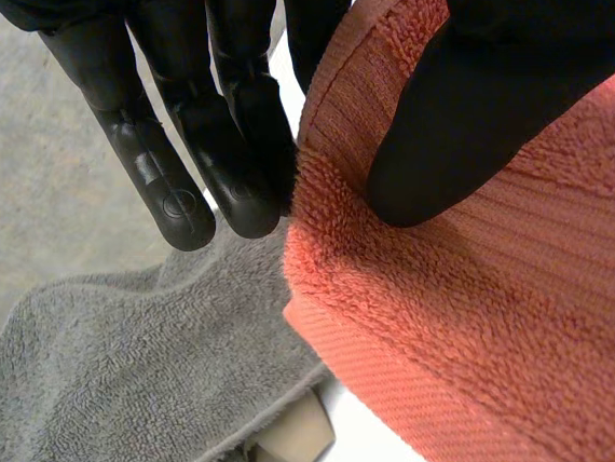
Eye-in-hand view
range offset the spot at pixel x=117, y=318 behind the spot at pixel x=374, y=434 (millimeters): 45
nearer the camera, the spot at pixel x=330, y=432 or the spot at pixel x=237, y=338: spot at pixel x=330, y=432
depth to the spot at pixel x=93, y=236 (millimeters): 624
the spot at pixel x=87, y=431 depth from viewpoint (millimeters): 227
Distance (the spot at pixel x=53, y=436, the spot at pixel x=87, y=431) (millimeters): 19
